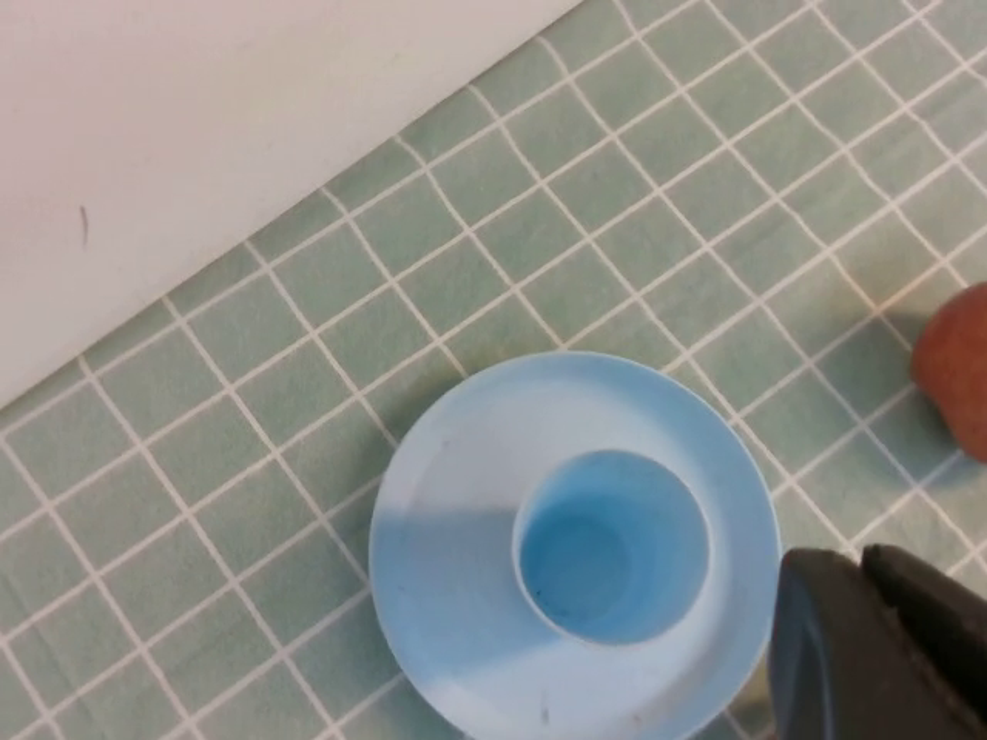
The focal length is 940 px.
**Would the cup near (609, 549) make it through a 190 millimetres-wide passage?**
Yep

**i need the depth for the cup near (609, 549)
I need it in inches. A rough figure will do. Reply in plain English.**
The range from the camera to the cup near (609, 549) is 19 inches.

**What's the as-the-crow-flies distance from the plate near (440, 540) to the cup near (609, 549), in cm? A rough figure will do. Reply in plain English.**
The plate near (440, 540) and the cup near (609, 549) sit about 9 centimetres from each other.

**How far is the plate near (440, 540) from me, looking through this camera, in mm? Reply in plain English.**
The plate near (440, 540) is at a depth of 475 millimetres.

